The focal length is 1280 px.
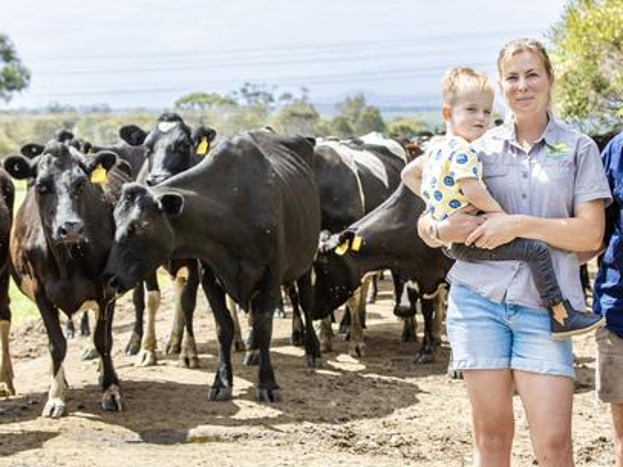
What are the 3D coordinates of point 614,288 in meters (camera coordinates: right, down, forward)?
(1.25, 0.23, 5.23)

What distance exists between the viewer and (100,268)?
10500mm

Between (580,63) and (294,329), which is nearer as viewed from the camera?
(294,329)

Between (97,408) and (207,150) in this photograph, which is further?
(207,150)

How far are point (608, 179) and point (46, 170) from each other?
5977 millimetres

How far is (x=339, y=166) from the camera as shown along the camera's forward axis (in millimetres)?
15389

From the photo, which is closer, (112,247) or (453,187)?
(453,187)

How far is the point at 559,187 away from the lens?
5095 millimetres

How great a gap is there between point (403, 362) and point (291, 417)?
2986mm

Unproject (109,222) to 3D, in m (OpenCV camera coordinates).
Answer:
(-1.67, -0.09, 10.72)

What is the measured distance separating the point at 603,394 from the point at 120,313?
13202 millimetres

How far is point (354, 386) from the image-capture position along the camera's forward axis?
11467 millimetres

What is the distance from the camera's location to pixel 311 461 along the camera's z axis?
8515 mm

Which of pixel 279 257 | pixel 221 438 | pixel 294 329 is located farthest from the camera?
pixel 294 329

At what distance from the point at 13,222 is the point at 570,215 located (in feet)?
24.8

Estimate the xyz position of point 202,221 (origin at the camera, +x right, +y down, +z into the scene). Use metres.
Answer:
(-0.90, -0.10, 10.70)

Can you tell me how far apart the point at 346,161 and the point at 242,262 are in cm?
499

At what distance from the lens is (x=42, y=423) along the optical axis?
9886 millimetres

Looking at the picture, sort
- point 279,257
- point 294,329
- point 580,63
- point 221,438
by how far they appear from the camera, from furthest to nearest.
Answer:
1. point 580,63
2. point 294,329
3. point 279,257
4. point 221,438

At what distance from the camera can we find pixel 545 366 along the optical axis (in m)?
5.01

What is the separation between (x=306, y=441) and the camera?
9.21 m

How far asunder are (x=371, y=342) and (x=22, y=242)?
187 inches

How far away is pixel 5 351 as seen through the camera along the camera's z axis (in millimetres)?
11251
